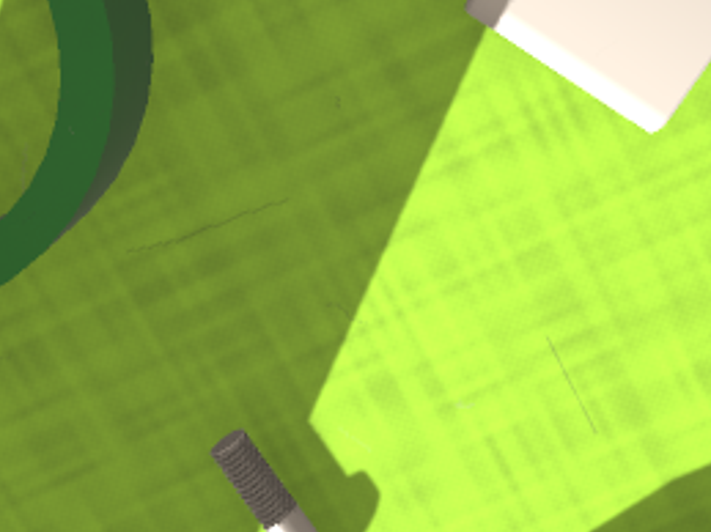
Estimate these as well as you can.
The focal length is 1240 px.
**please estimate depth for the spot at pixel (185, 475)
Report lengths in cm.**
25.9 centimetres

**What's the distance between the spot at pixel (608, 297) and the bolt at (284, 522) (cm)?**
7.6 centimetres

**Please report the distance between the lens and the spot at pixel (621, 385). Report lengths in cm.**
24.4 centimetres

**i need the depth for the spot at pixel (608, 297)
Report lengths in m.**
0.238 metres

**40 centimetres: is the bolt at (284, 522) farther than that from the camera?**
nope

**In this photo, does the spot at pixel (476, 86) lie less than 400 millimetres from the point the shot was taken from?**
yep

